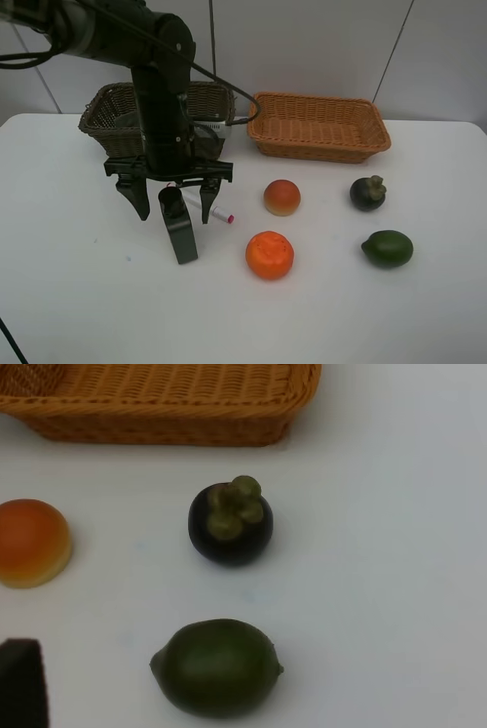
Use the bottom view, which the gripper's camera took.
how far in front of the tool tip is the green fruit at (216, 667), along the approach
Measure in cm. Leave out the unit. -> 19.9
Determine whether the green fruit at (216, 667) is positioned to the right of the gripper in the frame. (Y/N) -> N
